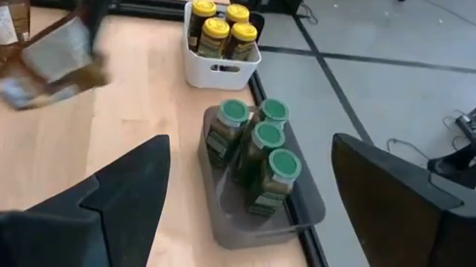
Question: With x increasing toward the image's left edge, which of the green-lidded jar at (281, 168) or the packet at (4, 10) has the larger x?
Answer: The packet.

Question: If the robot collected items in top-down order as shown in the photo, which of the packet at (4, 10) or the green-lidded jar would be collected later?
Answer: The green-lidded jar.

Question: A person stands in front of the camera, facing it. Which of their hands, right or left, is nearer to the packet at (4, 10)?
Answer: Right.

